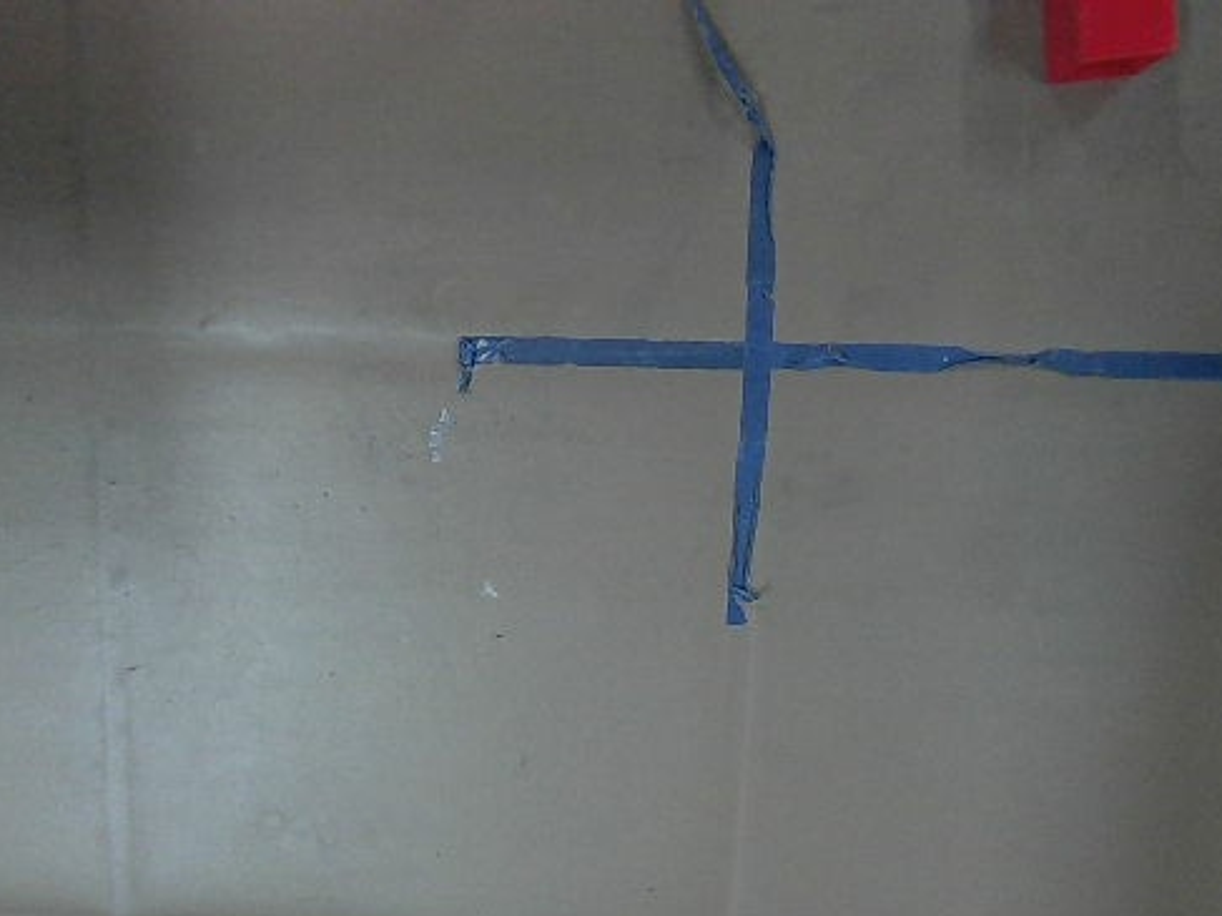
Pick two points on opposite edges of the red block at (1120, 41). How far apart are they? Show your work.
Actual span ≈ 4.2 cm
Endpoints: (1047, 41), (1178, 41)
Span in pixels = 1178 − 1047 = 131 px
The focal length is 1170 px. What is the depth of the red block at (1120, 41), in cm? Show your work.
Distance = focal length × actual span ÷ span in pixels = 1170 × 4.2 ÷ 131 = 37.5 cm
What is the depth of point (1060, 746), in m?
0.454
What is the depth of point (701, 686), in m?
0.457
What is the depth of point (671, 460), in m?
0.441
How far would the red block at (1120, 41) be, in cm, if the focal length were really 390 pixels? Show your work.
Distance = focal length × actual span ÷ span in pixels = 390 × 4.2 ÷ 131 = 12.5 cm
